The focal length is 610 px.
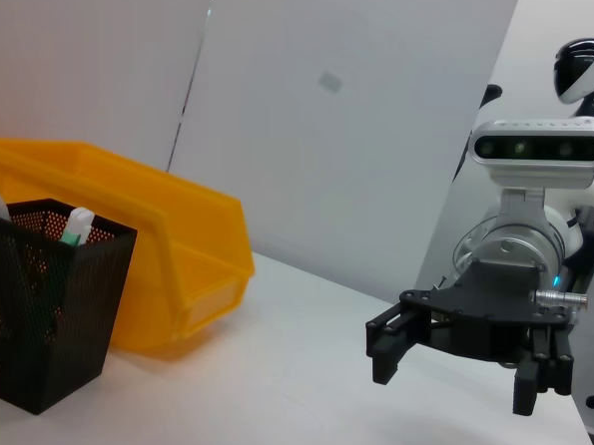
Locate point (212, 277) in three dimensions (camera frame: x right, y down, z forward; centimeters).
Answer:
(-8.0, 5.2, 57.5)

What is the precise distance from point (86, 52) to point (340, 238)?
426mm

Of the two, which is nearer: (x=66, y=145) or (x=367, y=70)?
(x=66, y=145)

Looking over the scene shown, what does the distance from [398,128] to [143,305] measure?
0.508 meters

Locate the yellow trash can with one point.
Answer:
[186, 267]

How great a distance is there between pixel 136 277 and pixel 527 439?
1.235 ft

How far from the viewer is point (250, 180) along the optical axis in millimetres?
903

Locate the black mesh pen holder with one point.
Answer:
(45, 318)

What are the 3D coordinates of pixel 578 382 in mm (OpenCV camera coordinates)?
(918, 524, 2007)

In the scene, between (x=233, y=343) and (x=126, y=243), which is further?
(x=233, y=343)

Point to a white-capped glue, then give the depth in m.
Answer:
(78, 222), 0.350 m

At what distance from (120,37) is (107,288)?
402mm

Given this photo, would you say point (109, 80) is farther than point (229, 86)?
No

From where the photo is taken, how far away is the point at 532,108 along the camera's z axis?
2.445 meters

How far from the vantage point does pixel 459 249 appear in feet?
6.957

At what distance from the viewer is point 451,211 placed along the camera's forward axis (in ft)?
8.475

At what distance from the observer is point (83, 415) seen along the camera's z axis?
0.393 metres

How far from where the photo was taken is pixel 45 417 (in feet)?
1.244

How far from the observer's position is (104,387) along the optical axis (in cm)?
43.1

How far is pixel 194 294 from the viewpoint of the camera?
0.474 m
